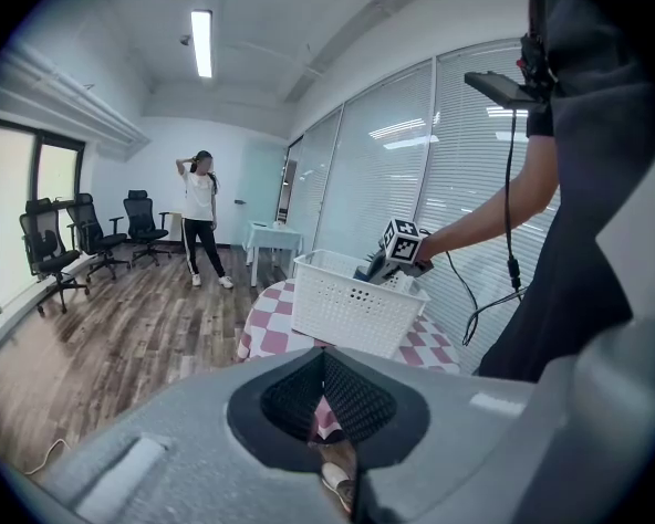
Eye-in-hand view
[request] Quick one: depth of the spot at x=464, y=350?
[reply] About 58.8 centimetres.
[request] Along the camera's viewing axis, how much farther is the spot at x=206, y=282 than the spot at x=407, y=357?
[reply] About 139.1 centimetres.
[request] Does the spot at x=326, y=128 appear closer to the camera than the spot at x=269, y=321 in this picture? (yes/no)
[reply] No.
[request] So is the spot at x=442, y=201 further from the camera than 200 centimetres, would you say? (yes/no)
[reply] No.
